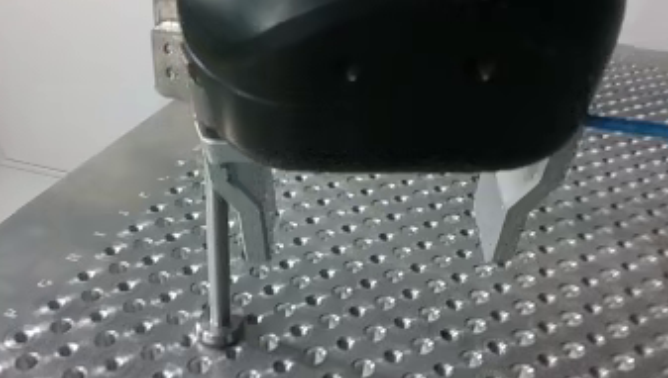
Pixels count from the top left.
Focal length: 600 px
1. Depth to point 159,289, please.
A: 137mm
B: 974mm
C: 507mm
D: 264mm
D
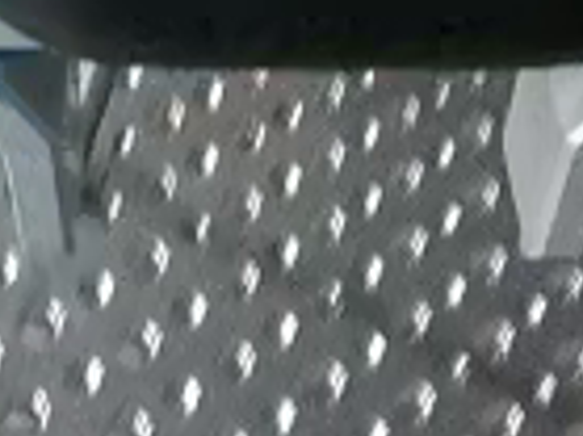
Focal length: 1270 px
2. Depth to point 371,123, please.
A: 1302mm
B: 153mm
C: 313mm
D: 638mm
C
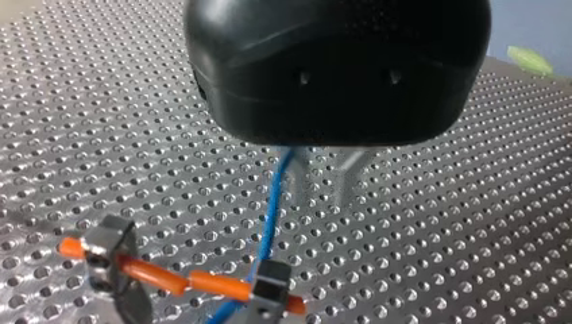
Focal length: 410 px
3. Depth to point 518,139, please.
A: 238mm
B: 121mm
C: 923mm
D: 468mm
D
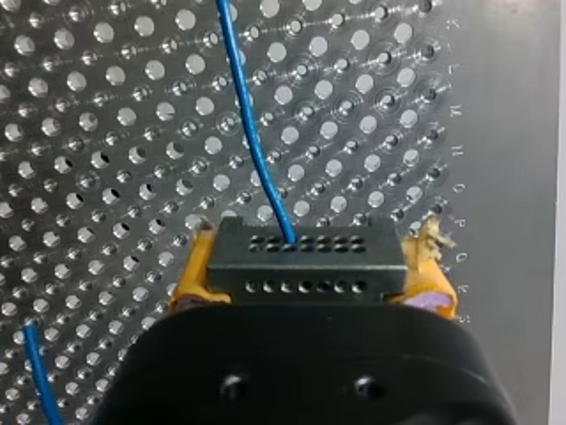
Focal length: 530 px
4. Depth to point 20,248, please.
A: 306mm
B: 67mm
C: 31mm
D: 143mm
A
